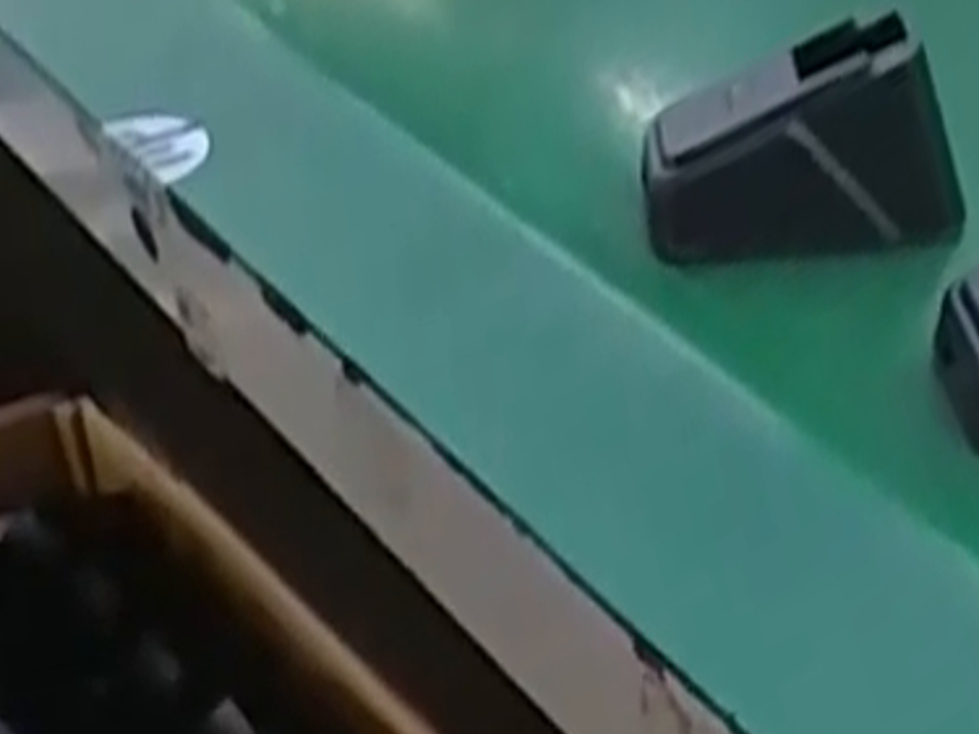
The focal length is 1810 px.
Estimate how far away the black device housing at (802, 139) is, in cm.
38.8
